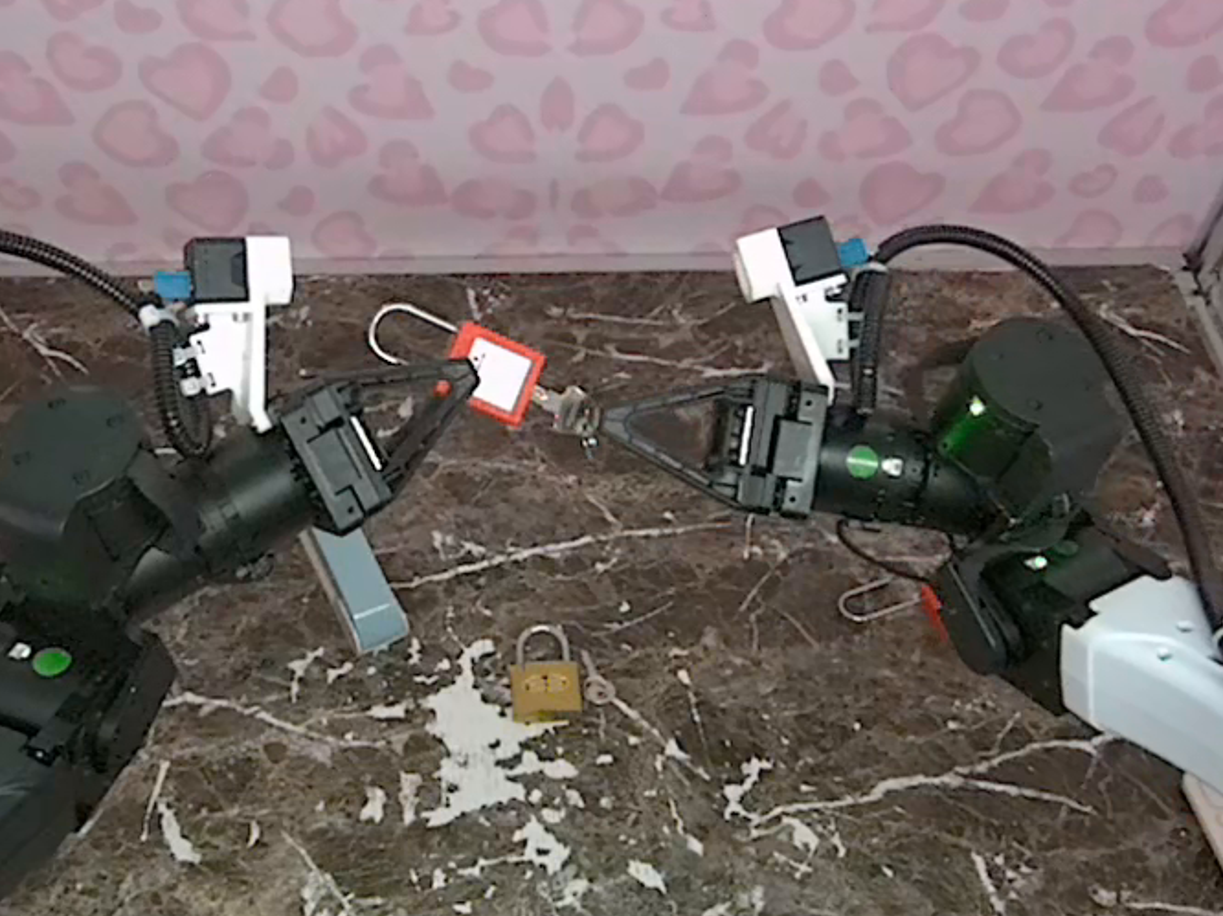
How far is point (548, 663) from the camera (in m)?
0.972
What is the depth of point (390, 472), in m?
0.636
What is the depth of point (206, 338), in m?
0.635
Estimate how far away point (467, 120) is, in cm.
114.8
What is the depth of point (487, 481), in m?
1.085
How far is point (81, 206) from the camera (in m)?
1.228
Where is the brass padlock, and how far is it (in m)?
(540, 691), 0.952 m
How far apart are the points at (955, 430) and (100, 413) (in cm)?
38.0
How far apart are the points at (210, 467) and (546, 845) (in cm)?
41.7
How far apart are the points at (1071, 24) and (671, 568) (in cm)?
53.5
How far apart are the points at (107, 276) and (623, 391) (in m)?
0.590
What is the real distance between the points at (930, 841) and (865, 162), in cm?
57.4
